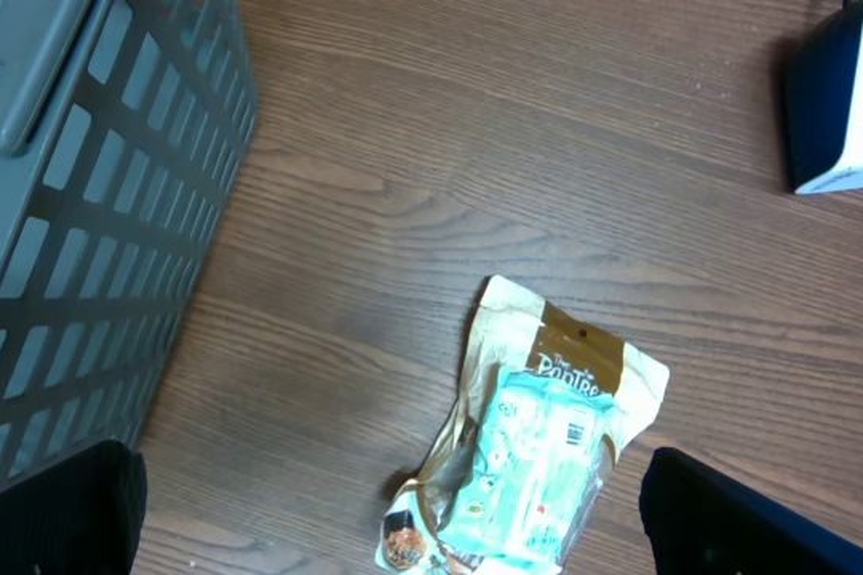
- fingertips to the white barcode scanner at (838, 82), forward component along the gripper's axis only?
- 29.8 centimeters.
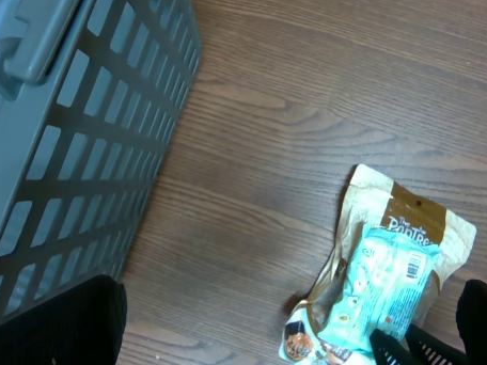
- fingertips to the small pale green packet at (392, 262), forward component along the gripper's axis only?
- 19.2 centimeters.
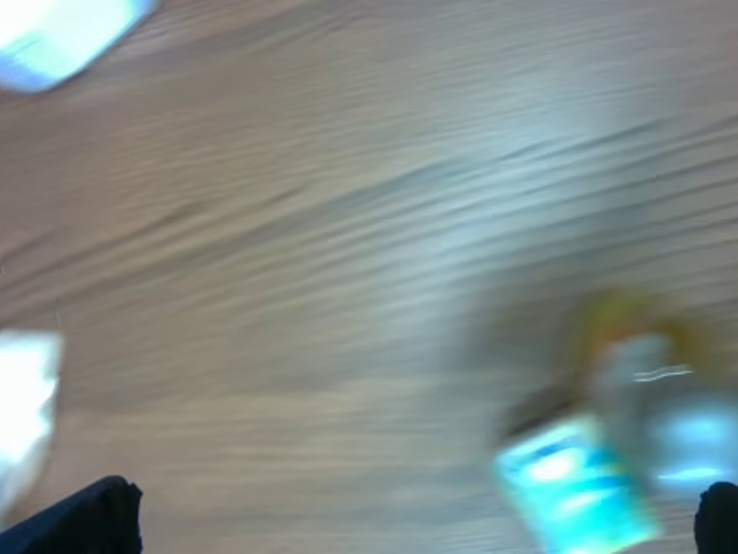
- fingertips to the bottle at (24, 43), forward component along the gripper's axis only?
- 25.4 centimeters.
